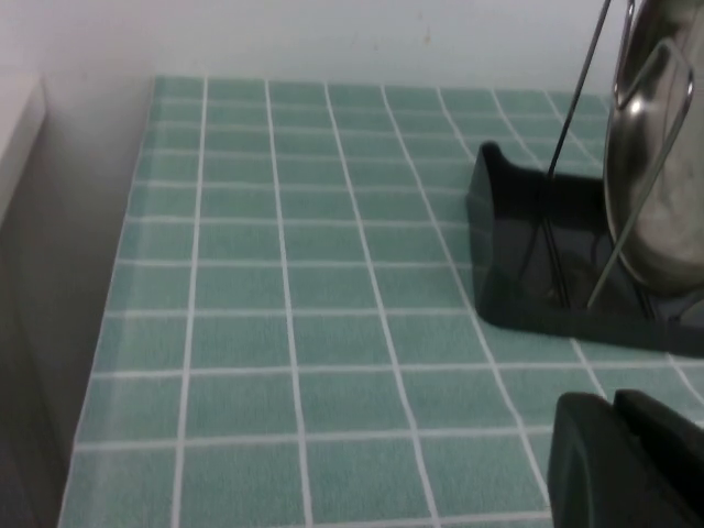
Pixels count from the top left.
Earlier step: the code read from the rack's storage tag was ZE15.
Which is farther away in this picture, the surface at (560, 326) or the rack at (528, 259)? -> I'd go with the rack at (528, 259).
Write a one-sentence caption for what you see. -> A round metal object stands in a black rack on a green cloth with a white grid pattern.
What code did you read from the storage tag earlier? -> The code was ZE15
Need to know the nearer one: the surface at (416, 363) or the surface at (165, 99). -> The surface at (416, 363) sits closer.
What margin of depth does the surface at (66, 406) have over the surface at (323, 333)? -> I'd say 46.5cm.
Report the point-to-point distance between the rack at (528, 259) and the lid at (660, 187). -> It's about 8.6cm.
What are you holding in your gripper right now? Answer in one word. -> Nothing
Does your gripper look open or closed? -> My gripper looks closed.
